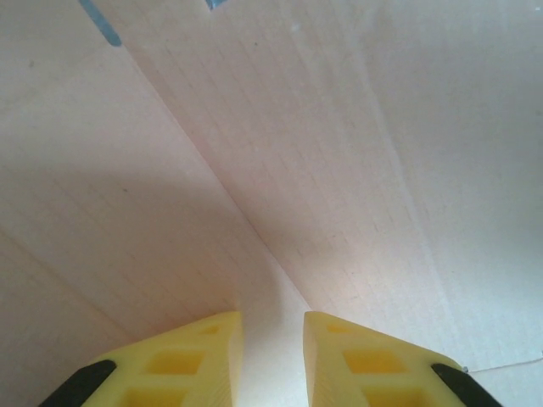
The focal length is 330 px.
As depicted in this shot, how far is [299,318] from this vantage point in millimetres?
100

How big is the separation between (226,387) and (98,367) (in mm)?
25

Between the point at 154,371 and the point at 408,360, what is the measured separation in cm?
5.1

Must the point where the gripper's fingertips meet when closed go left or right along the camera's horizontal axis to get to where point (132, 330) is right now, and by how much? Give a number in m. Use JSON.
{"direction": "left", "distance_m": 0.037}

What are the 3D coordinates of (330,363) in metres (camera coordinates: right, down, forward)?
(0.012, 0.030, 0.064)

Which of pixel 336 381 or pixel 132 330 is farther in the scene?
pixel 132 330

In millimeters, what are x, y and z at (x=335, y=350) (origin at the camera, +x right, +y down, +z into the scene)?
(14, 30, 69)

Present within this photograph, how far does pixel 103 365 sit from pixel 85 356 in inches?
0.98

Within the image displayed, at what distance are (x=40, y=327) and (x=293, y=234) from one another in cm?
6.5

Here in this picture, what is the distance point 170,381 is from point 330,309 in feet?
0.18

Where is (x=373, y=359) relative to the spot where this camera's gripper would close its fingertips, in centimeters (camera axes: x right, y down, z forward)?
(2.1, -0.2, -2.3)

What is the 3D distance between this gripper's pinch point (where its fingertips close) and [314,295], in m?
0.02

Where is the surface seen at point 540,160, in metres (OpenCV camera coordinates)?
(0.072, -0.011, 0.087)

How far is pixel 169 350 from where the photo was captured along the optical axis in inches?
2.78

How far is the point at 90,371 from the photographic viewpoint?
6.1cm

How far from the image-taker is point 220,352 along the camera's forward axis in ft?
0.23

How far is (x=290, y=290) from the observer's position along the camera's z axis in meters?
0.10

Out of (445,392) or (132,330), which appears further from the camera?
(132,330)

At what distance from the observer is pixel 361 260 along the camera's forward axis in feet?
0.31

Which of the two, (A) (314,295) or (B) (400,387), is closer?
(B) (400,387)

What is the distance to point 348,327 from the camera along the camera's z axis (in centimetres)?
7.9

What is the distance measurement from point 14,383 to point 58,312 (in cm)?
1.6

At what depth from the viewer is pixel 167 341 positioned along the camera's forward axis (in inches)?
2.87

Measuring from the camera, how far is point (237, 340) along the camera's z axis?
3.51 inches
